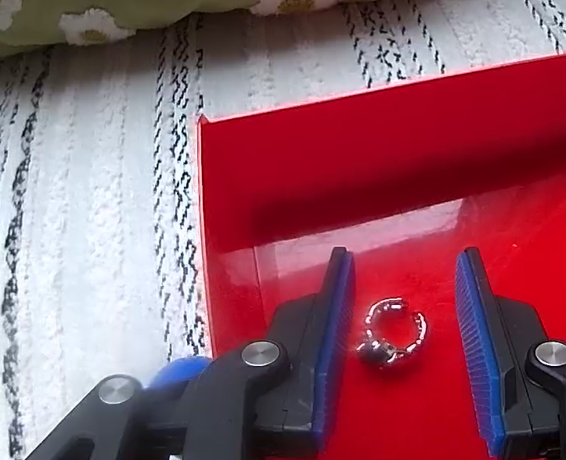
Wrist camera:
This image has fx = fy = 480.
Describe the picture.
A gripper with black and blue fingers is positioned around a small silvery ring in a red box, which sits on a white woven cloth with dark stitched lines.

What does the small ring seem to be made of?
It seems to be made of shiny, silvery metal.

depth from camera for the red tray located at 556,108
Approx. 166 millimetres

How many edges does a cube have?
Twelve edges

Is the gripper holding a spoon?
No, it isn't.

